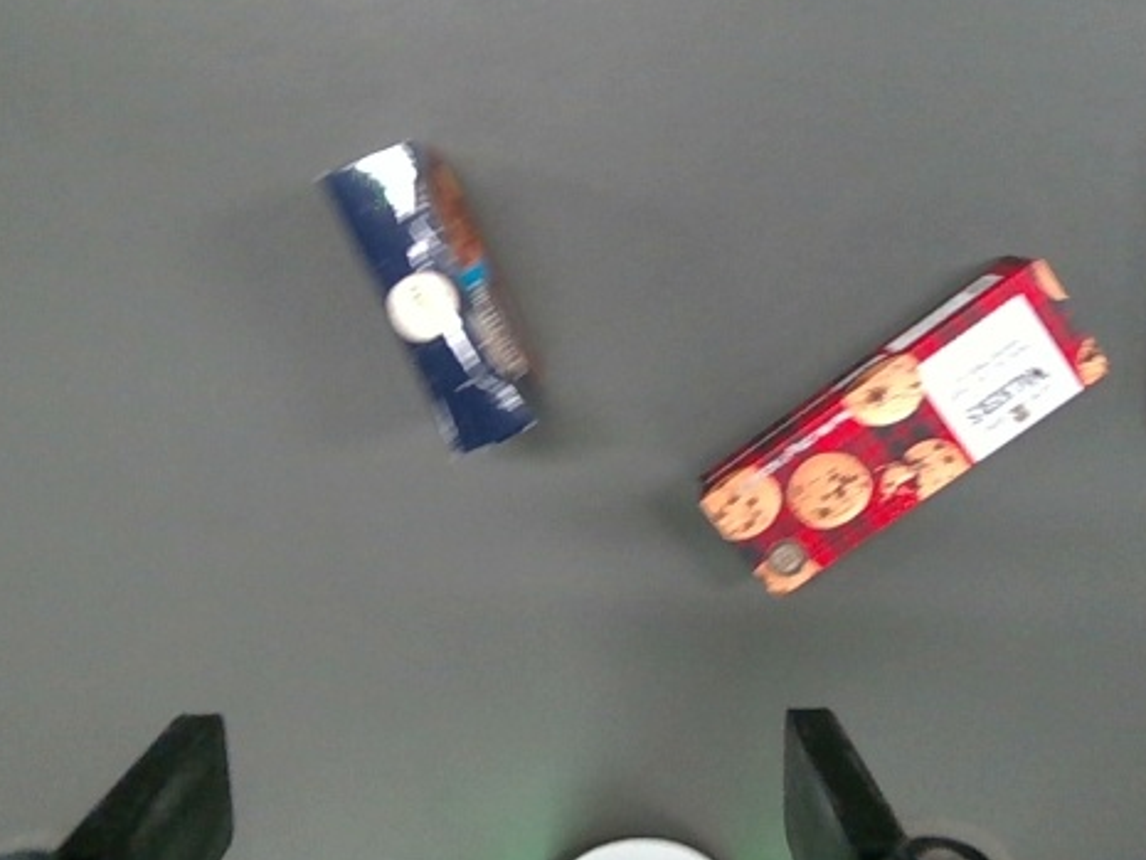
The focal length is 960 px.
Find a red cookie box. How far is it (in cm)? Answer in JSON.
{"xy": [903, 420], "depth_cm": 54.3}
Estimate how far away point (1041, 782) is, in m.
0.648
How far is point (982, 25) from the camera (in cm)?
51.7
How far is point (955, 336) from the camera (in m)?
0.529
